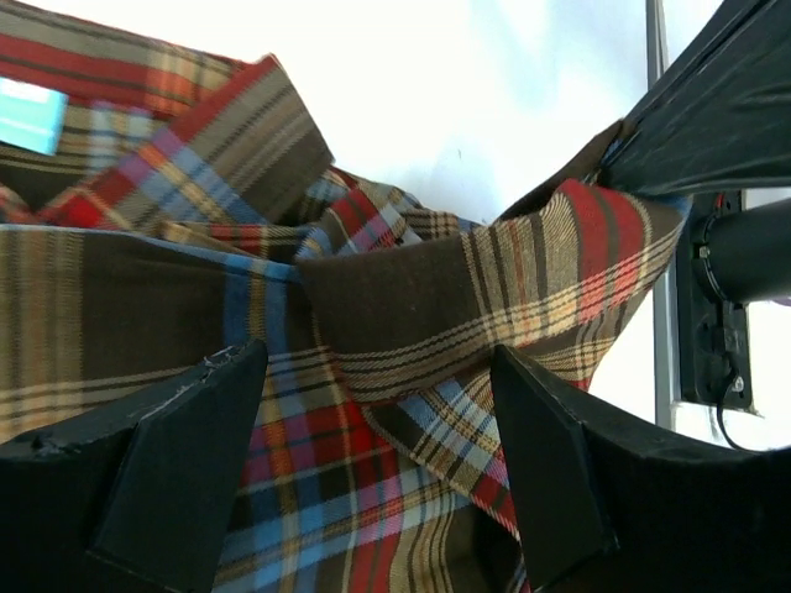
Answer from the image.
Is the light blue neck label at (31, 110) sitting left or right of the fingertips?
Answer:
left
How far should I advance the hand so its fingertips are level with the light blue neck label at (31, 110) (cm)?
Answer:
6.0 cm
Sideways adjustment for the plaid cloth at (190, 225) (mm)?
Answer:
61 mm to the left
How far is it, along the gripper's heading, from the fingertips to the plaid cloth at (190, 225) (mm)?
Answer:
37 mm
